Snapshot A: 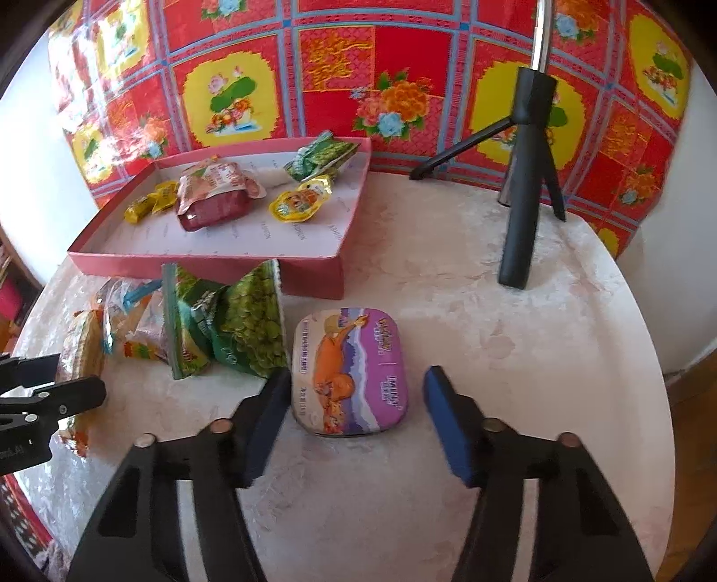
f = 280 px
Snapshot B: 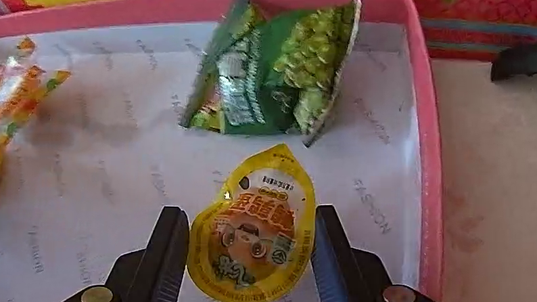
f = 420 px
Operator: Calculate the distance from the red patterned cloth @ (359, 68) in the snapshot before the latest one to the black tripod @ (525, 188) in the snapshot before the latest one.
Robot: As the crow flies, the red patterned cloth @ (359, 68) in the snapshot before the latest one to the black tripod @ (525, 188) in the snapshot before the latest one is 0.169 m.
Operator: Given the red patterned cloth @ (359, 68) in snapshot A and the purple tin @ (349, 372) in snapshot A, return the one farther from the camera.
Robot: In terms of distance to the camera, between the red patterned cloth @ (359, 68) in snapshot A and the purple tin @ (349, 372) in snapshot A the larger belongs to the red patterned cloth.
